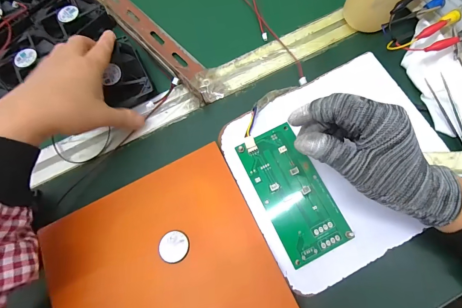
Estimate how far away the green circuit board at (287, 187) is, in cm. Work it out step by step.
Edges: (263, 133), (326, 253)
Physical span ≈ 13.8 cm
Apparent span = √((326 − 263)² + (253 − 133)²) = 136 px
Focal length ≈ 280 px
Distance from the camera = focal length × physical span / apparent span = 280 × 13.8 / 136 = 28.4 cm
